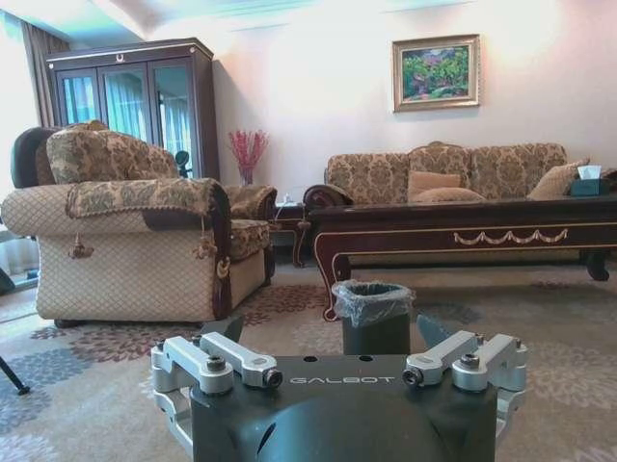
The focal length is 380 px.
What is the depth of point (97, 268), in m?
1.74
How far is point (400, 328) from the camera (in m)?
1.18
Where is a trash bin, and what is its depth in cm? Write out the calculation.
Position in the image: (373, 310)
Edge pixels: (341, 317), (410, 317)
Apparent size = 410 - 341 = 69 px
Actual size ≈ 21.2 cm
Distance = focal length × actual size / apparent size = 380 × 21.2 / 69 = 116.8 cm
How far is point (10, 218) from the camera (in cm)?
160.8
